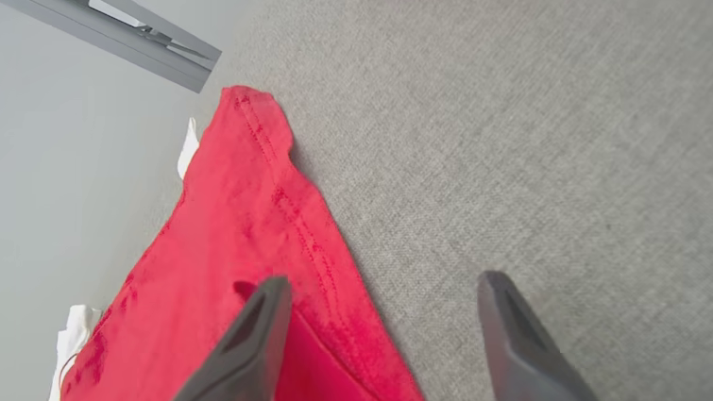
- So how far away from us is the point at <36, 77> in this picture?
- 610 millimetres
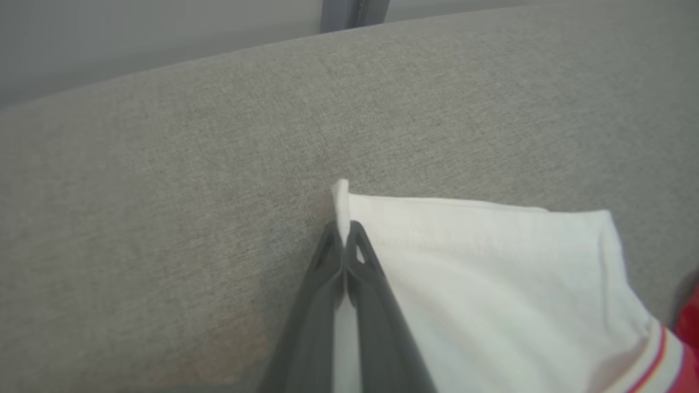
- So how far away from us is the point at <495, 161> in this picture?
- 128 millimetres
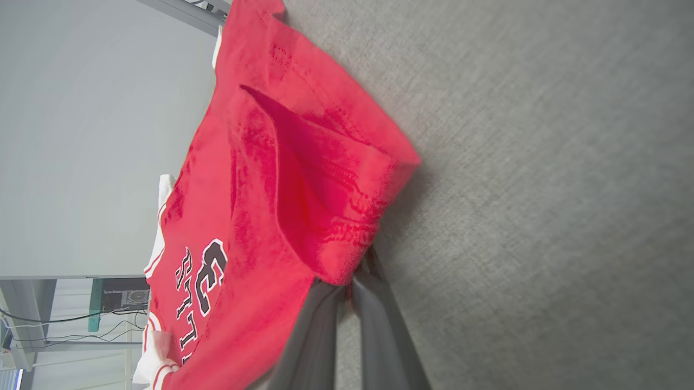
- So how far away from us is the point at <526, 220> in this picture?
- 64 millimetres
